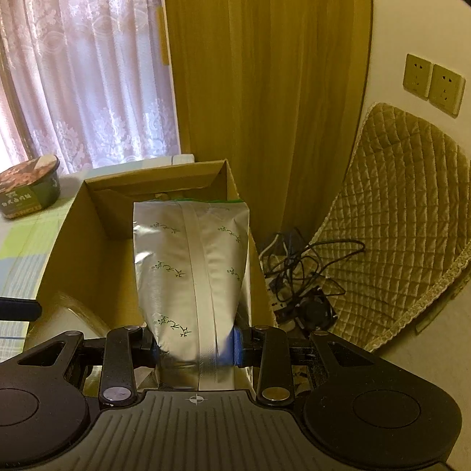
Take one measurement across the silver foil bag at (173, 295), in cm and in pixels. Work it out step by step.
Real span ≈ 4.2 cm
Edges: (138, 295), (239, 295)
Span in pixels = 239 − 138 = 101 px
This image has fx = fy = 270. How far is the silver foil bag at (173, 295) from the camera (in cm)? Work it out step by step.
Distance from the camera = focal length × real span ÷ span in pixels = 270 × 4.2 ÷ 101 = 11.2 cm
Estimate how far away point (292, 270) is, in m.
0.735
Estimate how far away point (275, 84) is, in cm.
53.1
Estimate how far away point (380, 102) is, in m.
0.491
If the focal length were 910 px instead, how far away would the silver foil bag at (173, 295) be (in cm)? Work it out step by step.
Distance from the camera = focal length × real span ÷ span in pixels = 910 × 4.2 ÷ 101 = 37.8 cm
